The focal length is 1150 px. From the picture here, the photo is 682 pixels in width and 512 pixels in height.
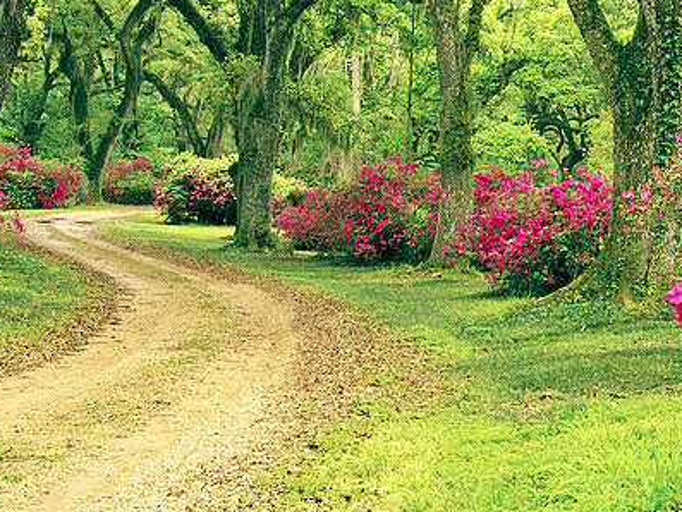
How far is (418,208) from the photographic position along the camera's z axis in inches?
901

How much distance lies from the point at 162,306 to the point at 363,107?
1747 centimetres

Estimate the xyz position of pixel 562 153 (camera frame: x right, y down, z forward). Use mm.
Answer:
(6564, -3045, 33667)

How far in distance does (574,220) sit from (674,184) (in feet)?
14.9

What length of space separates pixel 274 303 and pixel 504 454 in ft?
31.6

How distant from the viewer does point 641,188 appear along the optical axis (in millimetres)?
12435

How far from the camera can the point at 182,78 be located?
43.9 meters

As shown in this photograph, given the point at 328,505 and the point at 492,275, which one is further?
the point at 492,275

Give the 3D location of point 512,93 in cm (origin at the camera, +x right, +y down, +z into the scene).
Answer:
(500, -472, 3325)

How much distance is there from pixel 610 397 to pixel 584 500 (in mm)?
2870

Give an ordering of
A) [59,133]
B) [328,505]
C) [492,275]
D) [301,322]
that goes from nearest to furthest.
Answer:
[328,505], [301,322], [492,275], [59,133]

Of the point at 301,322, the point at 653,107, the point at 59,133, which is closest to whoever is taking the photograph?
the point at 653,107

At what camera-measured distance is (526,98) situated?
33.3 meters

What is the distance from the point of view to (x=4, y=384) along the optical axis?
34.6 feet

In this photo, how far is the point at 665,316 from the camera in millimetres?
12206

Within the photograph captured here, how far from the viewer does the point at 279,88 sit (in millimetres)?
25509

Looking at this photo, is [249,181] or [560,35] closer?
[249,181]

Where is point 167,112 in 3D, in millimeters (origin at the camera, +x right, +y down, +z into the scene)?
(-7772, -6632, 56186)

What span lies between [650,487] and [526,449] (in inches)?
67.0

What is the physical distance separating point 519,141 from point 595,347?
806 inches

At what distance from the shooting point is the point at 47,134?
167 feet

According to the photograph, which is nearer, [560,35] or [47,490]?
[47,490]

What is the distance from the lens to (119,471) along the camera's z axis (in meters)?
7.66
